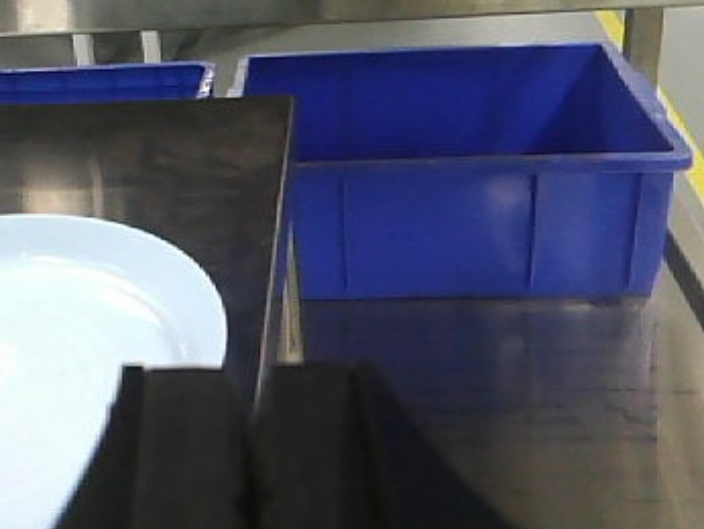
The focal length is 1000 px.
depth reading for the open crate seen at <471, 171> (centimeters): 105.9
pixel <133, 106> distance to camera (centimeters): 55.4
3D distance between pixel <70, 13> and the open crate seen at <471, 171> (centimeters): 61.1
pixel <440, 383> depth from viewpoint (centimeters): 103.9
pixel <70, 13> z distance from camera (centimeters): 51.3
